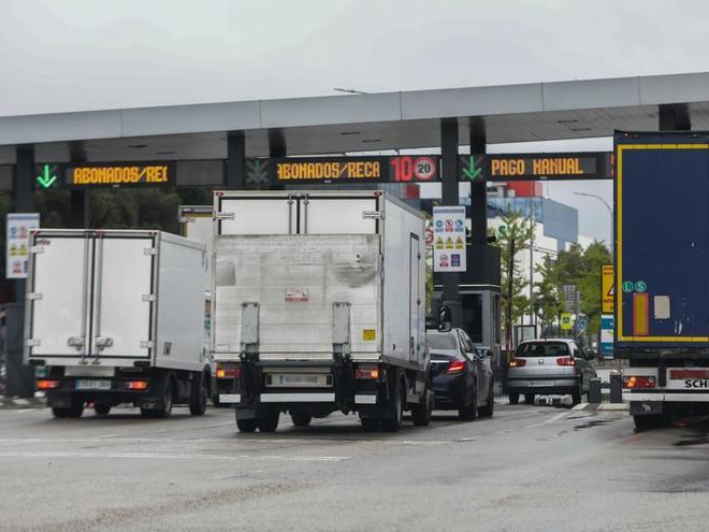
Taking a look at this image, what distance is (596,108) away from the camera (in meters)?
37.4

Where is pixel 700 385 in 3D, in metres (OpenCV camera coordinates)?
(4.45, 1.53, 21.74)

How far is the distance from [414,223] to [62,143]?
1902 centimetres

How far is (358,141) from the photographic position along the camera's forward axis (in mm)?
43906

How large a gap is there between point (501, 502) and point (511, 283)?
2195 inches

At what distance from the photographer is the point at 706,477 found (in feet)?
48.0

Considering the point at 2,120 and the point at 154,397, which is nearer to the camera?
the point at 154,397

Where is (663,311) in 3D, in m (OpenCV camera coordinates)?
(3.96, 0.58, 21.73)

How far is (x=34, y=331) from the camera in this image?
90.7ft

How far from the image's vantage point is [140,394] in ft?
92.3

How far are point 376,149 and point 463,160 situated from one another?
7904mm

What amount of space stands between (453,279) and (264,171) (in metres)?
5.10

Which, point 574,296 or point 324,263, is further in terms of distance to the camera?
point 574,296

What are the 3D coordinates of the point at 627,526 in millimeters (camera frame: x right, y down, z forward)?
(1745, 1659, 10803)

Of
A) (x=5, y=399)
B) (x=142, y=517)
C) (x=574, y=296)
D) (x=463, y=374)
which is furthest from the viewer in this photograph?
(x=574, y=296)

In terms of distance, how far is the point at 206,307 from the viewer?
3242 cm

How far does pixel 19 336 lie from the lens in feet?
126

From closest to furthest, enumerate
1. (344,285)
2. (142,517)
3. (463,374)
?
(142,517) < (344,285) < (463,374)

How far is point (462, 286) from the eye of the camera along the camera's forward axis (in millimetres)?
41204

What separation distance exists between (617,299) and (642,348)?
72 cm

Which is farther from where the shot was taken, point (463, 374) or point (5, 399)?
point (5, 399)

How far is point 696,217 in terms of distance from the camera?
21585 mm

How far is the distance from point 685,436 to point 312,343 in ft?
15.9
